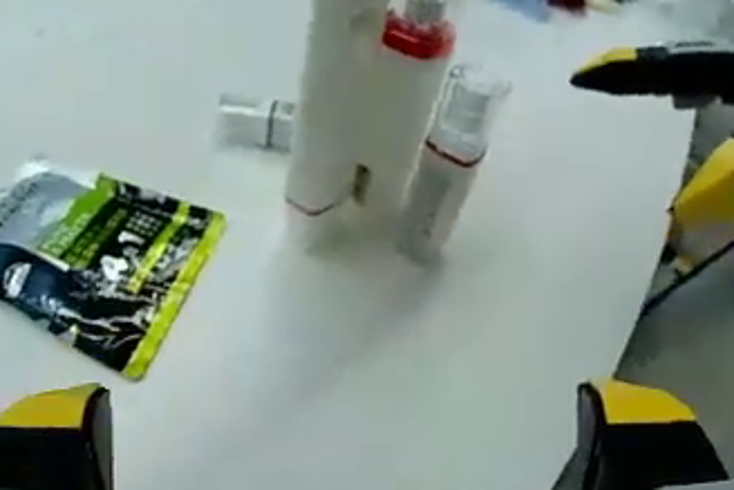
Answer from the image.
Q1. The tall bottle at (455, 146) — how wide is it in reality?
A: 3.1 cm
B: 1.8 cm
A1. A

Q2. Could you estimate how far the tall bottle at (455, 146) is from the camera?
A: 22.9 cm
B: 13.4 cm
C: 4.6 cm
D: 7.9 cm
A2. A

